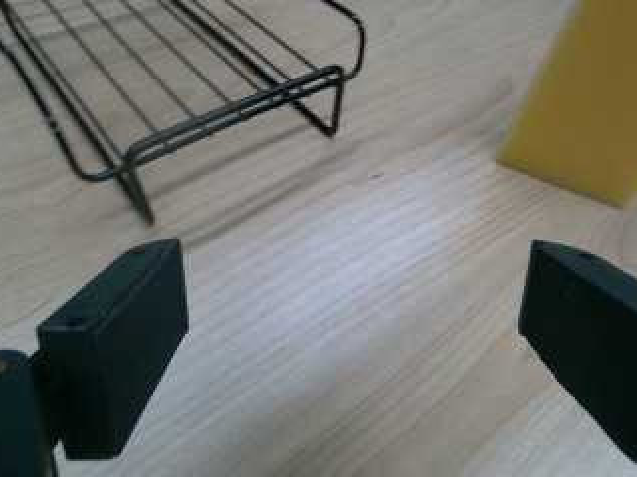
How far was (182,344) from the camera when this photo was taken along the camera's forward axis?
0.531 feet

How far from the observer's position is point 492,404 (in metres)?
0.16

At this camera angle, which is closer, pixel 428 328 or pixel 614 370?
pixel 614 370

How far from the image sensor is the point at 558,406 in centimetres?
16.1

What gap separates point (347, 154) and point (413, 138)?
4.1cm

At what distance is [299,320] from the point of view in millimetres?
172

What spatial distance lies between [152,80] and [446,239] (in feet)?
0.63

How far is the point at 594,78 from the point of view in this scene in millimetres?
186

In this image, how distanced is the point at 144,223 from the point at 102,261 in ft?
0.08

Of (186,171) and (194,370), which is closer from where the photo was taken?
(194,370)

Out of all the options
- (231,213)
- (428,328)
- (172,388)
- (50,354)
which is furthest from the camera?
(231,213)

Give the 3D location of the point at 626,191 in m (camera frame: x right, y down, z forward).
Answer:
(0.153, -0.023, 0.216)

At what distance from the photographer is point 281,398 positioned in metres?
0.15

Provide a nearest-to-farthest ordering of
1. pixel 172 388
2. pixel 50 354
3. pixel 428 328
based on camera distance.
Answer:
pixel 50 354 < pixel 172 388 < pixel 428 328

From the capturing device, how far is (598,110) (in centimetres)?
19.5

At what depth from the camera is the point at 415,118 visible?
254 mm

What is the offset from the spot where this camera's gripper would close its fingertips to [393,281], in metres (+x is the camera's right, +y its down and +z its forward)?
(0.024, 0.011, 0.074)

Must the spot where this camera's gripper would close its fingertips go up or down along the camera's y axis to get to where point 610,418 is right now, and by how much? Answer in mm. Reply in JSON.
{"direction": "down", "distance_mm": 23}

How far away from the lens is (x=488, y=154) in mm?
242

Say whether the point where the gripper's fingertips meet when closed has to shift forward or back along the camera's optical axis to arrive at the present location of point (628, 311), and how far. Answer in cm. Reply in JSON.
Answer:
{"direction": "back", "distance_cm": 4.4}

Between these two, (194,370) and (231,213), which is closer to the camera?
(194,370)

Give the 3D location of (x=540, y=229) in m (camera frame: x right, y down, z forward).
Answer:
(0.108, -0.004, 0.212)

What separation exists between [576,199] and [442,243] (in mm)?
84

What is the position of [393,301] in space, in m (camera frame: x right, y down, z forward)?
(0.031, 0.026, 0.181)

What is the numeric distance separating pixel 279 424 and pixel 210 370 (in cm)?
3.2

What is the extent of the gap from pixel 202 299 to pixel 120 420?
107 millimetres

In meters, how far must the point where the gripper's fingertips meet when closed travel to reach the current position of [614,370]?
0.06
